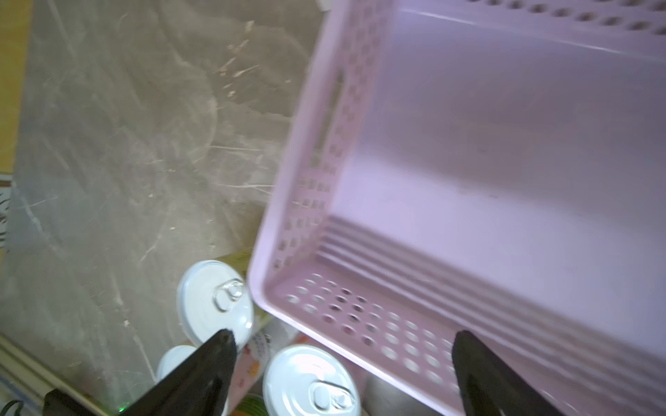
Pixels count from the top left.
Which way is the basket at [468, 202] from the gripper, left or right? Right.
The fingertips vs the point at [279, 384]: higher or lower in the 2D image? Higher.
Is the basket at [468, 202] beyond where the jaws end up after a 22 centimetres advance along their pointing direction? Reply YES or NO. NO.
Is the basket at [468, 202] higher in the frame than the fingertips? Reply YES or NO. YES.
